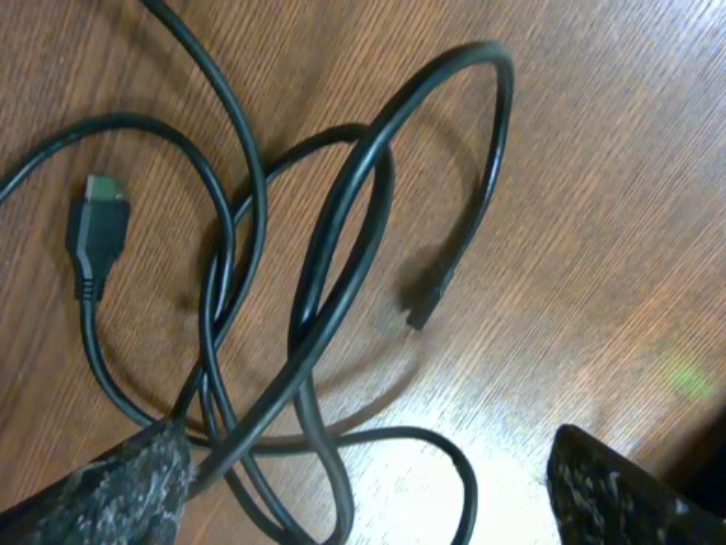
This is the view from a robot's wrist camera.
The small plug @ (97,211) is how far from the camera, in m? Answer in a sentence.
The small plug @ (97,211) sits about 0.186 meters away.
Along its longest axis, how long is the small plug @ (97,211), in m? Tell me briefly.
Maybe 0.049 meters.
